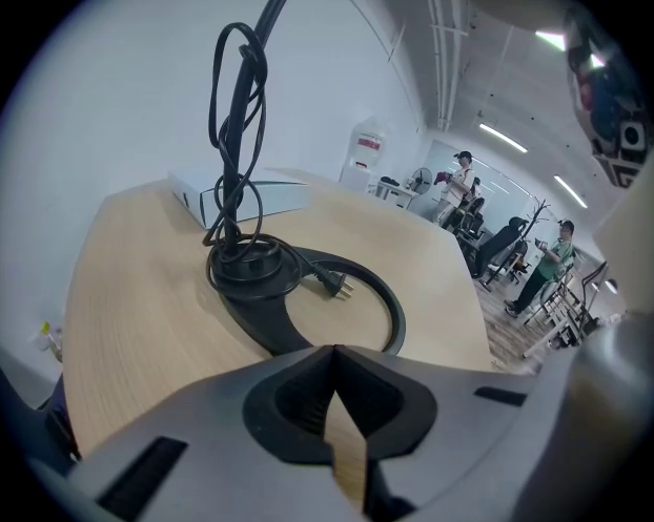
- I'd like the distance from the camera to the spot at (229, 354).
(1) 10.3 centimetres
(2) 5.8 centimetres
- 1
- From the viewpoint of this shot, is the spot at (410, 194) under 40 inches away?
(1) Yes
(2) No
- 2
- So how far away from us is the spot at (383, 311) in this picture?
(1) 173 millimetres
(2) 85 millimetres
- 1
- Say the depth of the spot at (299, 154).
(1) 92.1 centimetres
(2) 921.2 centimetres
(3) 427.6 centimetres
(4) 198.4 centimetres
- 1
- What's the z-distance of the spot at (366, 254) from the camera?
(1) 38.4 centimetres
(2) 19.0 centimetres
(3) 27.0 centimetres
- 3
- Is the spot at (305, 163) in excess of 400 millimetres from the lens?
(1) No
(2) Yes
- 2
